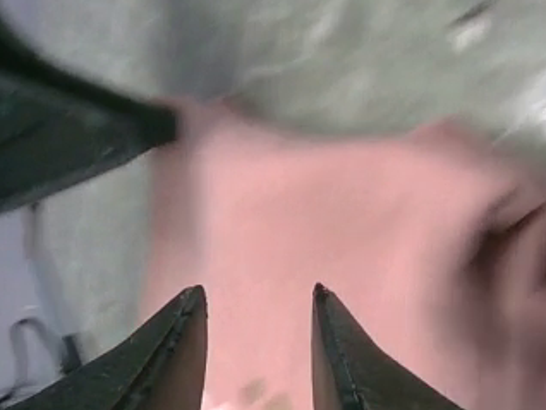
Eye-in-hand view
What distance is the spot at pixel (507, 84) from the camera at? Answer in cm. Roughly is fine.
16 centimeters
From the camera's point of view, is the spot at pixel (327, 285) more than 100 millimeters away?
Yes
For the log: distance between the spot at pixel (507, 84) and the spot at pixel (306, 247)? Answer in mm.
80 millimeters
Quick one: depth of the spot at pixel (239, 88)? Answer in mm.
279 millimeters
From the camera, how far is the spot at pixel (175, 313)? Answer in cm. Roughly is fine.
12 centimeters
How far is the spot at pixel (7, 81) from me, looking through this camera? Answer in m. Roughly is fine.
0.24 meters
